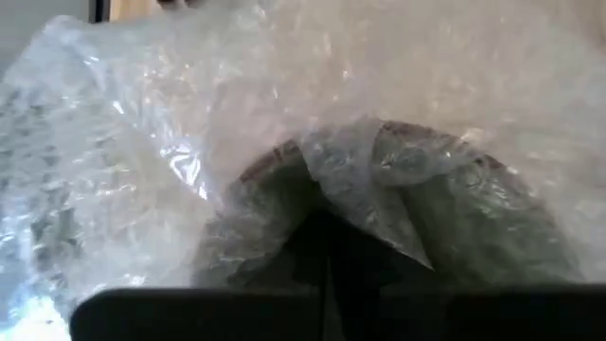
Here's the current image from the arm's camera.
measured depth of the spot at pixel (323, 260): 7.0cm.
the spot at pixel (564, 288) distance from viewpoint: 3.5cm.
the spot at pixel (434, 292) depth (from camera): 4.1cm.
the spot at pixel (363, 255) z distance from camera: 7.1cm.
